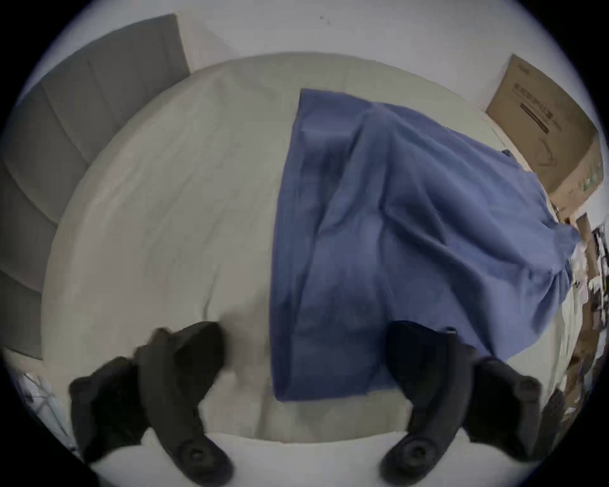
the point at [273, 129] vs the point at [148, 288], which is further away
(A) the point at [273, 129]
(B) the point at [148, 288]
A
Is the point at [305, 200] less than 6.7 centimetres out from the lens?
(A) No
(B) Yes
A
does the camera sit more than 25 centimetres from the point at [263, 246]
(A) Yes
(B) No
B
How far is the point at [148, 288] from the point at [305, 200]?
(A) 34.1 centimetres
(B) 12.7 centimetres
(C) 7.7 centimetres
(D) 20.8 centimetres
B
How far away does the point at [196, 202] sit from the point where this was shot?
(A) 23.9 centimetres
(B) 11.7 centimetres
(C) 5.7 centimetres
B
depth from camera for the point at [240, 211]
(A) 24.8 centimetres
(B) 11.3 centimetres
B
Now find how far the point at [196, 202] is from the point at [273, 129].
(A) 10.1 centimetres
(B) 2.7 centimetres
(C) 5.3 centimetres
A
